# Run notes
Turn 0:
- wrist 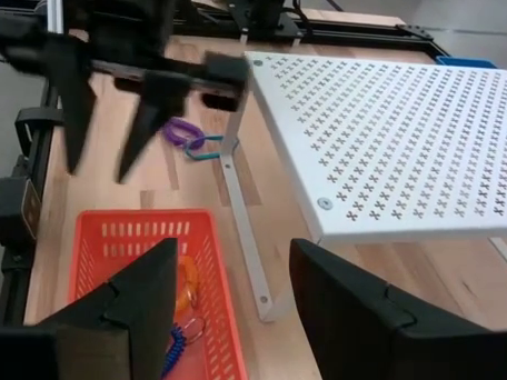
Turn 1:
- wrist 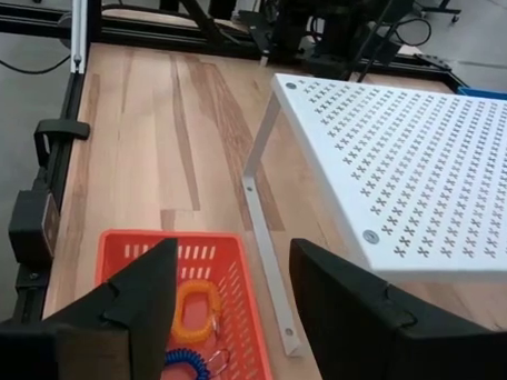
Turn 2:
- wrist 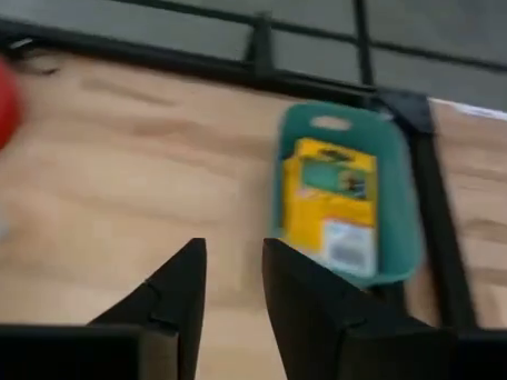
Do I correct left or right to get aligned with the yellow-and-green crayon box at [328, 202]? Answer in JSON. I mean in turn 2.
{"result": "right"}
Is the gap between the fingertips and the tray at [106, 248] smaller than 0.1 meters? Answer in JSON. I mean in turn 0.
{"result": false}
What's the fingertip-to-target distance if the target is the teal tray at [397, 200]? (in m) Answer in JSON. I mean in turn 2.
{"result_m": 0.230}
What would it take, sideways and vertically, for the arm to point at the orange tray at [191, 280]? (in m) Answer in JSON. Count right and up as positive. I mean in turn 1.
{"right_m": -0.019, "up_m": -0.123}
